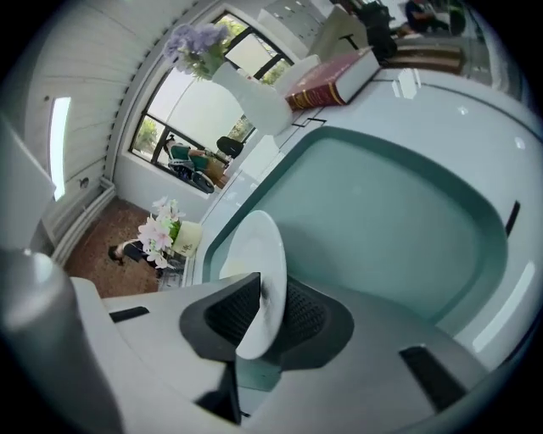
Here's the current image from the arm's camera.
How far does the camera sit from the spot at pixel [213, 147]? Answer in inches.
97.3 in
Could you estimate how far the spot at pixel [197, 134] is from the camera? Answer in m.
2.205 m
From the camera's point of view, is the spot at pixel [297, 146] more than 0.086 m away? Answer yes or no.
Yes
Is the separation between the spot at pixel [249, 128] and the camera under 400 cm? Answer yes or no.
Yes
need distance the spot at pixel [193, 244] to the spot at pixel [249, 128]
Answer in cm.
279.7 cm
